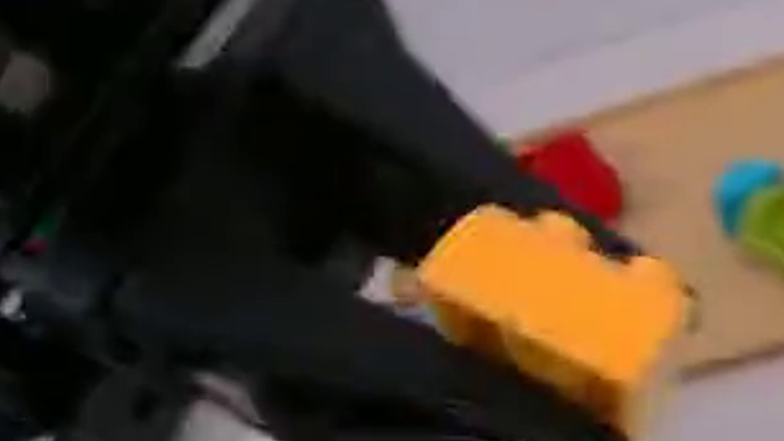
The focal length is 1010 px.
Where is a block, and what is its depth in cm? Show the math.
Location: (749, 178)
Edge pixels: (717, 217), (767, 162)
Apparent size = √((767 - 717)² + (217 - 162)²) = 74 px
True size ≈ 4.1 cm
Depth = focal length · true size / apparent size = 1010 · 4.1 / 74 = 56.0 cm
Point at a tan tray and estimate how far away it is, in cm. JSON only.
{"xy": [782, 108], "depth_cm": 65.3}
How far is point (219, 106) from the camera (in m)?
0.16
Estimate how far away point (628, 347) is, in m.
0.12
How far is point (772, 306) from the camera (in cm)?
52.1
